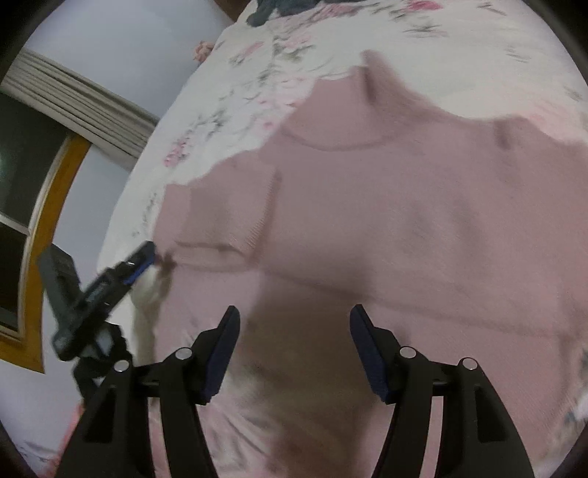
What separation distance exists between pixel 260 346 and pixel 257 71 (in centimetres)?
54.3

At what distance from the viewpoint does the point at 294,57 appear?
34.4 cm

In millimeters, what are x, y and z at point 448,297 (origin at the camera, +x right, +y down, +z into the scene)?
(100, 31, 118)

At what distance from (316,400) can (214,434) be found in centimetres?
13.0

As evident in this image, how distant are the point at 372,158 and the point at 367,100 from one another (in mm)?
93

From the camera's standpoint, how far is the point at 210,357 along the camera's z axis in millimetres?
76

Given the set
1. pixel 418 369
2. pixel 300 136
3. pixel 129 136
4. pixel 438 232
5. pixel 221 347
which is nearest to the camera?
pixel 418 369

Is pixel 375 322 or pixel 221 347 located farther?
pixel 375 322

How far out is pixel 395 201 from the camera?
6.36 inches

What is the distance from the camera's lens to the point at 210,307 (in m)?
0.228

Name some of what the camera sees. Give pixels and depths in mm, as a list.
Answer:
- pink knit sweater [404, 206]: 156 mm

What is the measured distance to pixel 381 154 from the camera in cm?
18.1

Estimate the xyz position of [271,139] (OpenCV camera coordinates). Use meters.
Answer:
(-0.027, -0.135, 0.251)

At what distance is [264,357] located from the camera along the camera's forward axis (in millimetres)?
175

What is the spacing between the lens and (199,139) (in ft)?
1.350

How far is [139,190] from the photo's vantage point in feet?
1.723

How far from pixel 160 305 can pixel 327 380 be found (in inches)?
10.07

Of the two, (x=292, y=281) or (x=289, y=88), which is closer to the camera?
(x=292, y=281)
